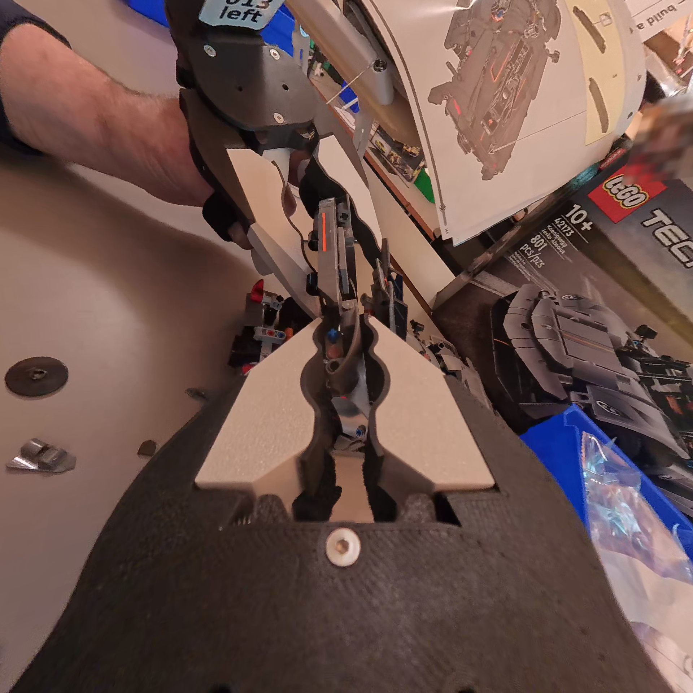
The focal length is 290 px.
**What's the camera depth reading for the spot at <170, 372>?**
20.1 cm

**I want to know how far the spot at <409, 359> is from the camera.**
10.1 cm

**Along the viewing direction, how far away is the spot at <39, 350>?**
16.8 cm

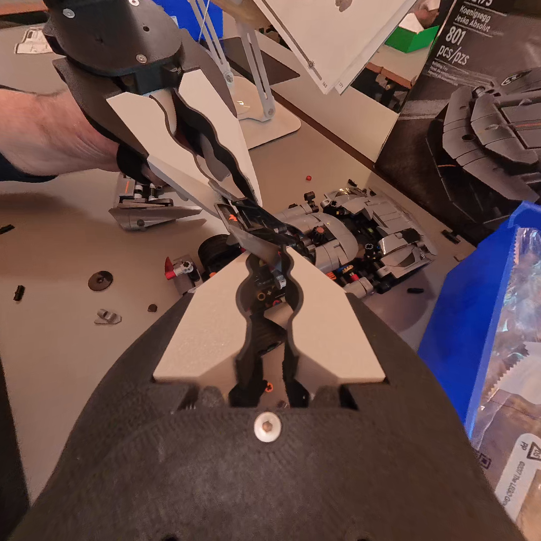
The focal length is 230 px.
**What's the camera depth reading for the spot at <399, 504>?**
4.0 cm

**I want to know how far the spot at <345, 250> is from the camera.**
20.4 cm

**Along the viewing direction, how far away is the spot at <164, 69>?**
14.9 cm

